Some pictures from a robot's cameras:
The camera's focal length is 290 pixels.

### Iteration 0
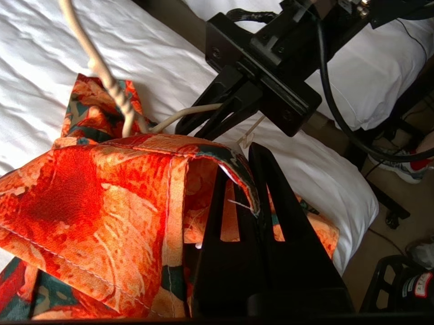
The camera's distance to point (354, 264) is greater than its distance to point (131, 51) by fifty-seven centimetres.
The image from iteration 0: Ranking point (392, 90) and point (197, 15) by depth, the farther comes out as point (197, 15).

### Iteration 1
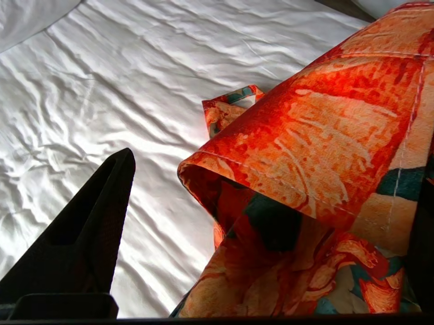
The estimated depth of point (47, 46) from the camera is sixty-seven centimetres.
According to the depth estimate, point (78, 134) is fifty-three centimetres from the camera.
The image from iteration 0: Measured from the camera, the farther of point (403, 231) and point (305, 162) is point (403, 231).
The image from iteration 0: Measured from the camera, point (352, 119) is one hundred seven centimetres away.
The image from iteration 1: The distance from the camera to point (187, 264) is thirty-eight centimetres.
